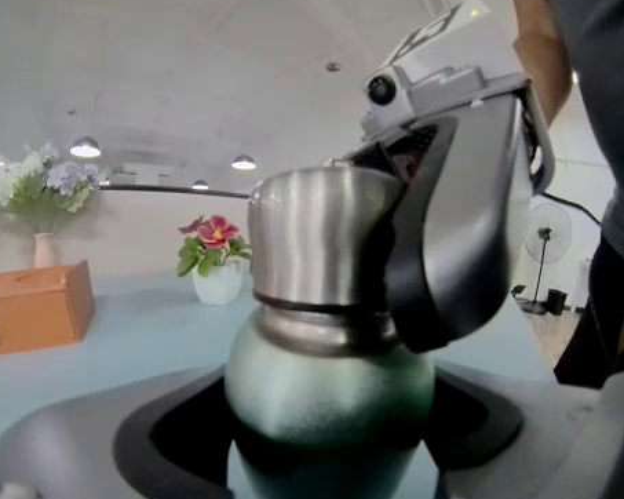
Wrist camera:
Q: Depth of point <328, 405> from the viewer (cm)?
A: 5.8 cm.
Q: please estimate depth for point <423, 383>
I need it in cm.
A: 6.6 cm.
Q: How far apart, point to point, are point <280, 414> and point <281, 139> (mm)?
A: 4893 mm.
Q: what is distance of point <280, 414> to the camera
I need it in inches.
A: 2.4 in.
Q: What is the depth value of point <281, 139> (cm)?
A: 425.4 cm.
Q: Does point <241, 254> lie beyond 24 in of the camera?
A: No.
